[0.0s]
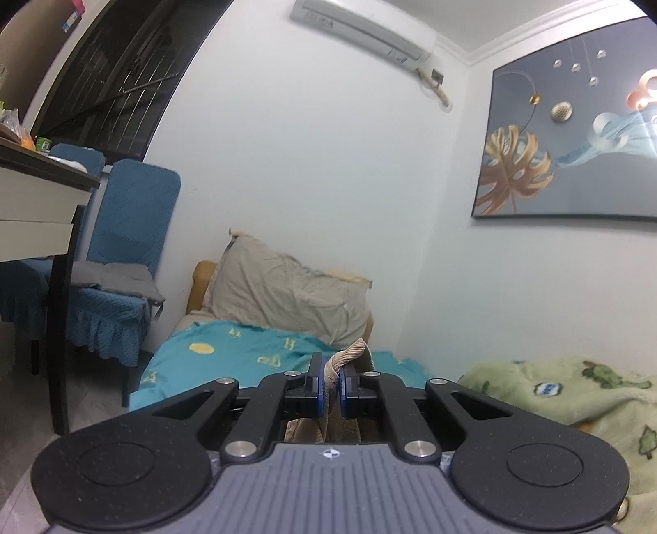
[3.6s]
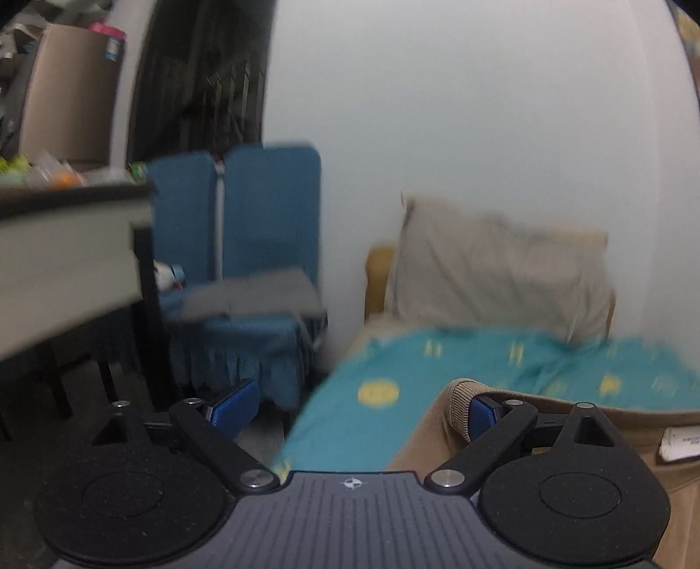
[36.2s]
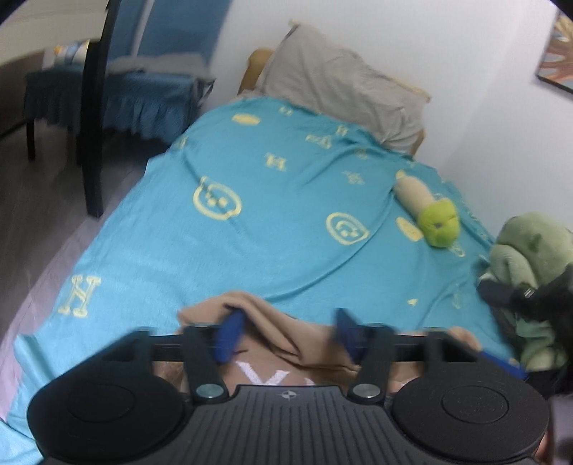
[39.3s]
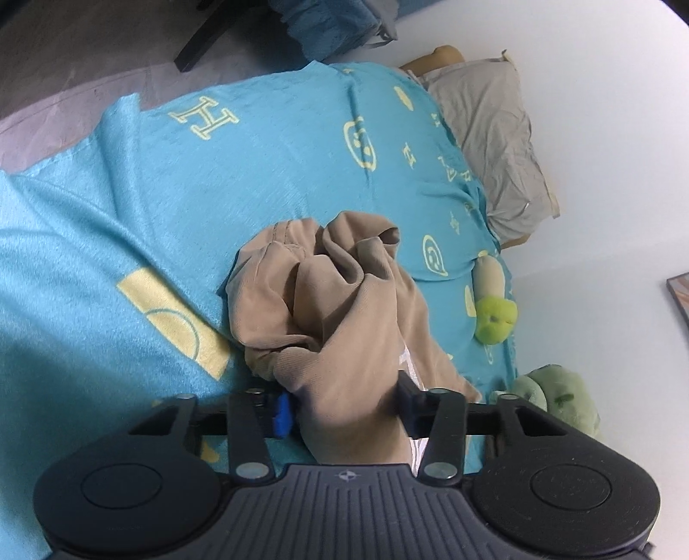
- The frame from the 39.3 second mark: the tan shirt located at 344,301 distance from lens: 0.15 m
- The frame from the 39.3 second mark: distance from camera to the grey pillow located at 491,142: 0.89 m
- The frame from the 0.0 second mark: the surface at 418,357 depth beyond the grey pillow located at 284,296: 0.30 m
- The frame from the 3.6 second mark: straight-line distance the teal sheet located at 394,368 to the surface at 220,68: 1.39 m
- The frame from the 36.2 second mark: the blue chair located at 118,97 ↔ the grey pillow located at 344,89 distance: 0.81 m
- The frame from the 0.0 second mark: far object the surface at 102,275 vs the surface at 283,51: The surface at 283,51
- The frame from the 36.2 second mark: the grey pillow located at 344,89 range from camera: 0.84 m
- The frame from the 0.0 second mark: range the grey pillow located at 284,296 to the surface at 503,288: 0.88 m
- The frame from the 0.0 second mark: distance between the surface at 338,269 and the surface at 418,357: 0.60 m
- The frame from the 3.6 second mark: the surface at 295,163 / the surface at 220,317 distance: 0.59 m
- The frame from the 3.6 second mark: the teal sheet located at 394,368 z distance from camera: 0.59 m
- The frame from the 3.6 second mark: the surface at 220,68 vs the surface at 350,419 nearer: The surface at 350,419
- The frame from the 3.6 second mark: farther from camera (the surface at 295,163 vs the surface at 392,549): The surface at 295,163
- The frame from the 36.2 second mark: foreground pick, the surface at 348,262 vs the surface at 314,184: The surface at 348,262
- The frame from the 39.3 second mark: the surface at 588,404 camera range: 0.48 m
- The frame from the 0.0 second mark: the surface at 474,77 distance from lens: 1.48 m
